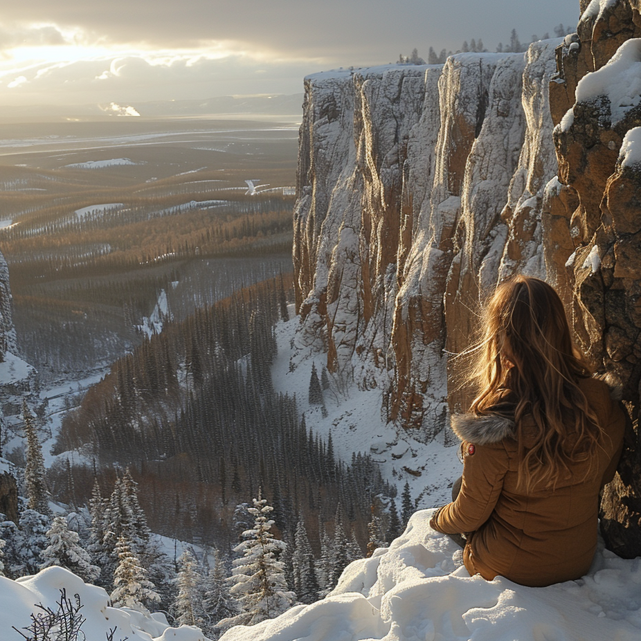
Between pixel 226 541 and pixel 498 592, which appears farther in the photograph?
pixel 226 541

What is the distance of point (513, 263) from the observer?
23981 mm

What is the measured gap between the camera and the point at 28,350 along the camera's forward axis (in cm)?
6642

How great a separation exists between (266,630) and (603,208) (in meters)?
3.63

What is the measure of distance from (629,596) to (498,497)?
1.10m

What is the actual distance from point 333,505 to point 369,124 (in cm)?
2263

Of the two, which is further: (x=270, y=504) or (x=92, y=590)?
(x=270, y=504)

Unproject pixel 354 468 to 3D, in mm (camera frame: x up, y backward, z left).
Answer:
(-8054, -33185, -1863)

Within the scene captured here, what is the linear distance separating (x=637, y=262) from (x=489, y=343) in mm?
1144

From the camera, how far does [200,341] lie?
2099 inches

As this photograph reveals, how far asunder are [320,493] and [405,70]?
25.6m

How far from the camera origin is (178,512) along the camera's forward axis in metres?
31.6

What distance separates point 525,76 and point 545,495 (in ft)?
79.8

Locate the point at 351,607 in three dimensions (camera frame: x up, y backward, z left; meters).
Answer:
(-1.86, -3.96, -0.20)

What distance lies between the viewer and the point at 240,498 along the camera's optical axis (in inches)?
1283

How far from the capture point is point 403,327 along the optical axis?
3359 cm

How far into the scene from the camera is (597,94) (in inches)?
165

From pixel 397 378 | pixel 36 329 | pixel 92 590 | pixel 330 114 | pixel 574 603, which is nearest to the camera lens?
pixel 574 603

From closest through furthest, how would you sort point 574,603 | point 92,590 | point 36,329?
point 574,603 < point 92,590 < point 36,329

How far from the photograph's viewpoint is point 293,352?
152 feet

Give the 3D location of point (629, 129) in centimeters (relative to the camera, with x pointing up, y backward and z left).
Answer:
(126, -402, -204)

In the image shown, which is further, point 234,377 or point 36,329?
point 36,329

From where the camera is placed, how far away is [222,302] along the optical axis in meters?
62.1
